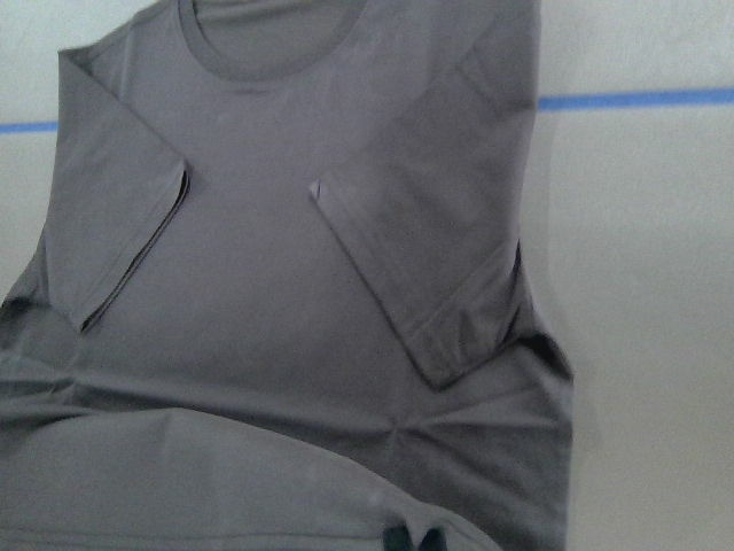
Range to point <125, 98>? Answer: 18.8 in
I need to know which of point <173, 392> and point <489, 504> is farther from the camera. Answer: point <173, 392>
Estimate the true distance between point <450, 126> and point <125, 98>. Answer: 11.9 in
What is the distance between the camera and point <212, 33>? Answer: 18.0 in
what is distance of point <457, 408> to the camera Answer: 13.2 in
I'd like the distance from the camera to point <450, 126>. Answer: 14.4 in
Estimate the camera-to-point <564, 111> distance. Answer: 13.5 in
